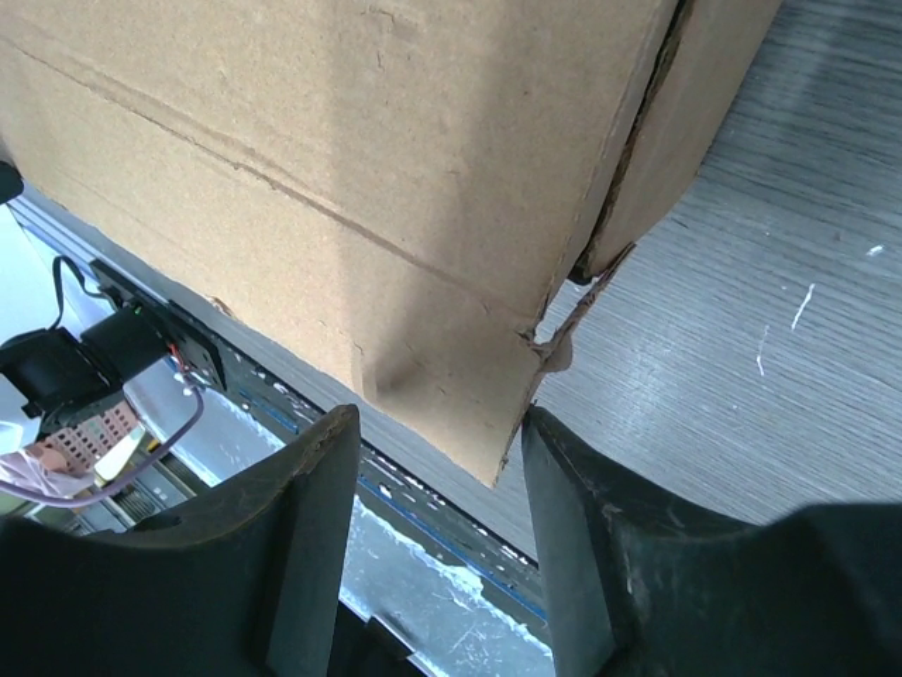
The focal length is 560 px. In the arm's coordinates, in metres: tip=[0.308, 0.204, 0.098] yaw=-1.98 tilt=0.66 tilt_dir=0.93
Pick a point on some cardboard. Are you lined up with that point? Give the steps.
Cardboard: pixel (381, 175)
Going straight down, the gripper lands at: (435, 411)
Error right in the image: about -0.004 m
Error up in the image: about 0.069 m
Image right, in the arm's axes = (cos(yaw), sin(yaw)) = (cos(-1.98), sin(-1.98)) = (-0.398, -0.917)
Image up, in the arm's axes = (-sin(yaw), cos(yaw)) = (0.917, -0.398)
Move = error right * image right + error up * image up = -0.004 * (-0.398, -0.917) + 0.069 * (0.917, -0.398) = (0.065, -0.024) m
New position = tip + move = (0.308, 0.204) + (0.065, -0.024) = (0.373, 0.180) m
Distance to move = sqrt(0.065^2 + (-0.024)^2) = 0.069 m
Lined up (within 0.02 m)? 0.069 >= 0.02, so no
